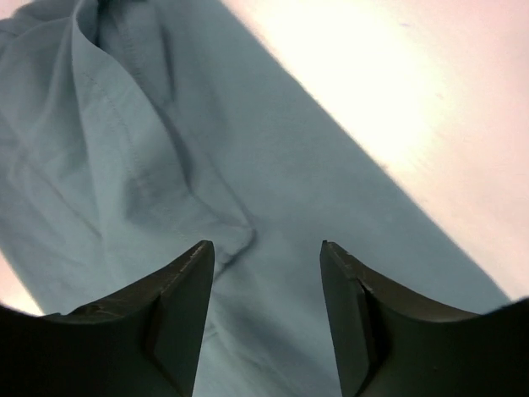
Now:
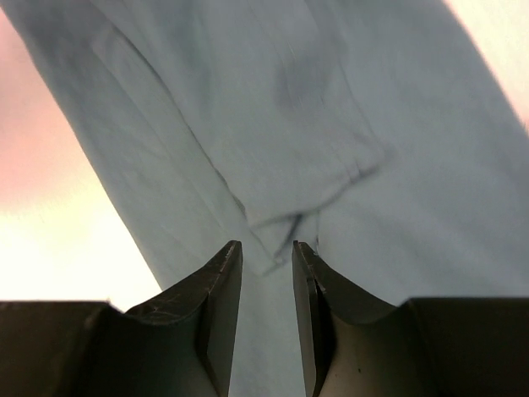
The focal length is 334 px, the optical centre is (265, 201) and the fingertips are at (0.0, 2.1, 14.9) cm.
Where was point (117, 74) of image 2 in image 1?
[31, 199]
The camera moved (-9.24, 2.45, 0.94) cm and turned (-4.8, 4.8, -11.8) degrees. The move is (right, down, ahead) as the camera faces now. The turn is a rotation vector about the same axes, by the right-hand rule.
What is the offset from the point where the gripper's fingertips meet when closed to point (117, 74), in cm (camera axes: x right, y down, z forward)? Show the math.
Same point in image 1: (31, 199)
Lens distortion: small
With the camera's turn undone = (31, 199) rotated by (4.8, -4.8, 11.8) degrees = (-7, 115)
Disparity in x = -7 - 117 = -124 px
Pixels from centre = -7 - 265 = -272 px
Depth = (focal length * move right - pixels from centre * move ahead) / disparity = (334 * (-9.24) - (-272) * 0.94) / (-124) = (-3086.16 - (-255.68)) / (-124) = -2830.48 / (-124) = 22.8 cm
Right of the camera: about -10.3 cm
Down from the camera: about -8.7 cm
Offset = (right, down, depth) - fingertips = (-10.3, -8.7, 22.8) - (0.0, 2.1, 14.9) = (-10.3, -10.8, 7.9) cm
Between the fingers? no
